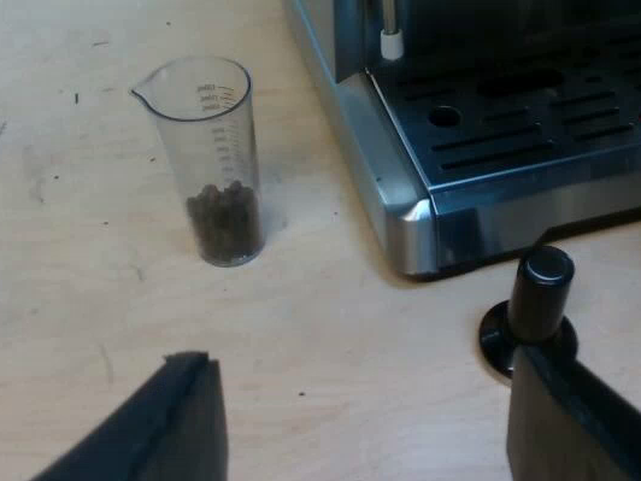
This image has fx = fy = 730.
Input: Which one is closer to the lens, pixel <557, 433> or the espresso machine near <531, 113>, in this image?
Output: Pixel <557, 433> is the nearer one.
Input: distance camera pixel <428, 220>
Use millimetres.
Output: It's 375 mm away.
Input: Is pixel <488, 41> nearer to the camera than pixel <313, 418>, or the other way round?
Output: The closer one is pixel <313, 418>.
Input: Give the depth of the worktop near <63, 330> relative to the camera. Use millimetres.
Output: Somewhere near 404 mm.
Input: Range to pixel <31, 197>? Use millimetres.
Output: About 474 mm.
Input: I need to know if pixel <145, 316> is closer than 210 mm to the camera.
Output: No
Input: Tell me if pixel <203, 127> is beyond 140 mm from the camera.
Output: Yes
